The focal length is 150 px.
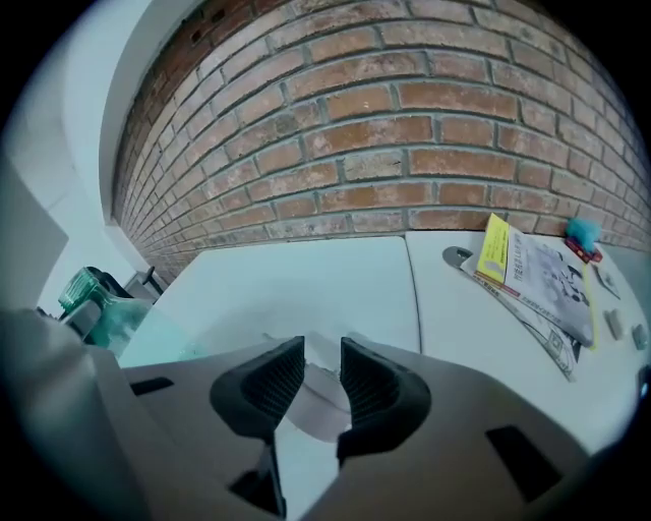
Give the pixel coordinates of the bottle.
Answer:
(98, 301)

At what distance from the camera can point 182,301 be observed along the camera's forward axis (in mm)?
374

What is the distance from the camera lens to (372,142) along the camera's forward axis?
22.2 cm

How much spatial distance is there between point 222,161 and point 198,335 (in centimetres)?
42.2

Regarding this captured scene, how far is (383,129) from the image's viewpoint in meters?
0.201

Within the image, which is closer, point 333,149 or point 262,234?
point 333,149

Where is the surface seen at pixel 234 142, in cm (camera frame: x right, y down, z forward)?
(-20.1, -28.4, 27.2)

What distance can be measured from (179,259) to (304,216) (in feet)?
3.369

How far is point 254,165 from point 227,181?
0.110 meters

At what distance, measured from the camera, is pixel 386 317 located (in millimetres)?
204

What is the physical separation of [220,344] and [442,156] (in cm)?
53.3

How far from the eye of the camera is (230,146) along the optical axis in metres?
0.278

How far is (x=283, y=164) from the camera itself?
0.291 metres

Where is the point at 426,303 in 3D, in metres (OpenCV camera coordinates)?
(0.152, 0.055, 0.192)

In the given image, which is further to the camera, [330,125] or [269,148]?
[269,148]

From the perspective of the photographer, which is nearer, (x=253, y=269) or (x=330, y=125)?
(x=330, y=125)

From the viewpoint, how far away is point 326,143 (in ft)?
0.801

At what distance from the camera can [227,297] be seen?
1.091ft
